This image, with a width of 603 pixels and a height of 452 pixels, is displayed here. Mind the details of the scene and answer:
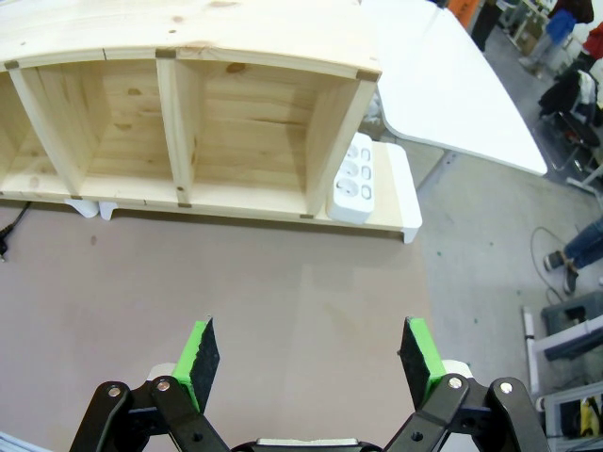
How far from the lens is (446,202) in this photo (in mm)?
1983

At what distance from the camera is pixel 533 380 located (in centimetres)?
147.5

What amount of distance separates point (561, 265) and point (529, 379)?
0.893m

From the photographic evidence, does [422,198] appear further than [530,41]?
No

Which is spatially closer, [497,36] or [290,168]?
[290,168]

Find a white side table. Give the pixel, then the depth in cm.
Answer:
(452,88), 97.5 cm

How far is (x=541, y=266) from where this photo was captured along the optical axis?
192.7cm

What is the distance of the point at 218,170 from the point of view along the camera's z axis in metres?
0.531

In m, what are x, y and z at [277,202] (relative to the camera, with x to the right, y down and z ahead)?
(-0.038, -0.047, 0.525)

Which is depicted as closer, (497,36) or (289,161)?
(289,161)

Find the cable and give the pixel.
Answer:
(4, 234)

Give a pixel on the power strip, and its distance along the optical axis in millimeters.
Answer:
[356,183], 552 millimeters

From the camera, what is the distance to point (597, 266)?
2.081m

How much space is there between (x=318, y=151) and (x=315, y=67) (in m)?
0.189

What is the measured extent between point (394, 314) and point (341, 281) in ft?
0.351

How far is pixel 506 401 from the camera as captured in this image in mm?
76

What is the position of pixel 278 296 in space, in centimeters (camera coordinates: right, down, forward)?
(-3.7, 9.8, 52.9)

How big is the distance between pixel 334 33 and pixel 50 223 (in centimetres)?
55.2

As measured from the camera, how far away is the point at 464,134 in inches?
34.10

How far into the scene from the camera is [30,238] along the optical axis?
0.474 meters
